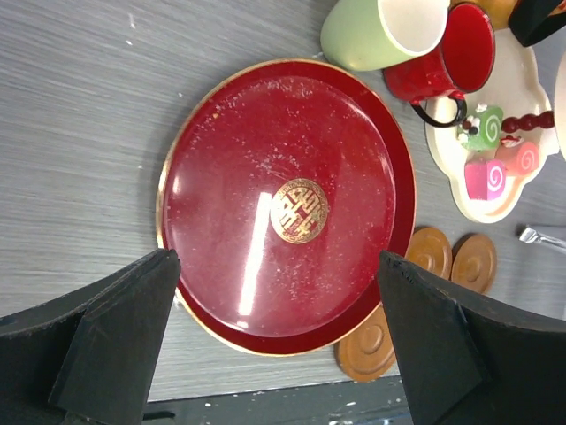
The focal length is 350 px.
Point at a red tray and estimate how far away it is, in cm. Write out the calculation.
Position in the image: (221, 159)
Edges: (217, 336), (351, 76)
Size in pixels = √((351 - 217)² + (336 - 76)²) = 292 px
Actual size ≈ 29.4 cm
Depth = focal length × actual size / size in pixels = 350 × 29.4 / 292 = 35.2 cm
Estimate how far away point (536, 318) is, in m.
0.077
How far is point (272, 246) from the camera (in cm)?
36.4
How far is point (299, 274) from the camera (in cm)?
38.4
